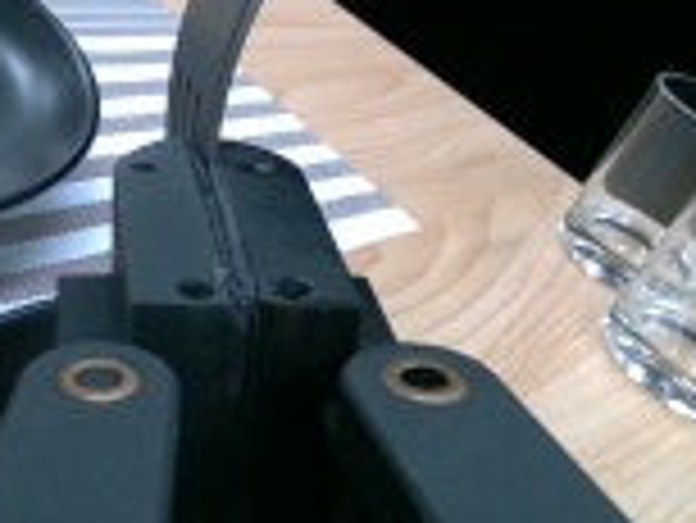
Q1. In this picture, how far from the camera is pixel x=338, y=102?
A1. 19.7 in

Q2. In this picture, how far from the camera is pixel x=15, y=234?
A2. 11.7 in

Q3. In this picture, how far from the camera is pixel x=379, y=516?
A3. 2.8 in

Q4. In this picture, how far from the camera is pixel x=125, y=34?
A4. 17.6 in

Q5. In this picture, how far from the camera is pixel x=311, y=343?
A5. 3.3 in

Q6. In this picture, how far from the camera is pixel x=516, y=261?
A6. 17.9 in

